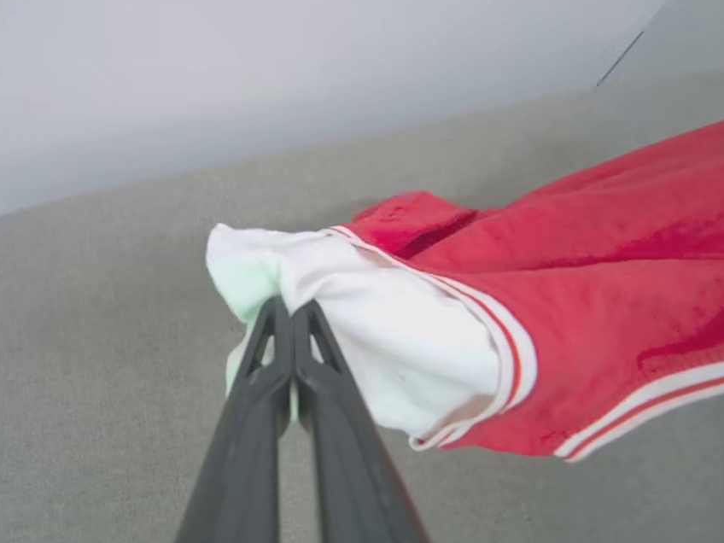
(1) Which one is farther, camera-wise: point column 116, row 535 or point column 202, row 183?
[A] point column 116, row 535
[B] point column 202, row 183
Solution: [B]
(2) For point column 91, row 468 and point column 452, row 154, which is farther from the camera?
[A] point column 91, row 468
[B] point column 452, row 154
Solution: [B]
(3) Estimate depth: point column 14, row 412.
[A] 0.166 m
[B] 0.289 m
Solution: [B]
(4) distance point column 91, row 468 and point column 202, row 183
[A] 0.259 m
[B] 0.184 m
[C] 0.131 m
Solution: [A]
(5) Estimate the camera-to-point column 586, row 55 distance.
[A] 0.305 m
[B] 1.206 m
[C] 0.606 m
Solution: [C]
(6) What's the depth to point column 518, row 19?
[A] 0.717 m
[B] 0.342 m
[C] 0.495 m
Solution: [C]
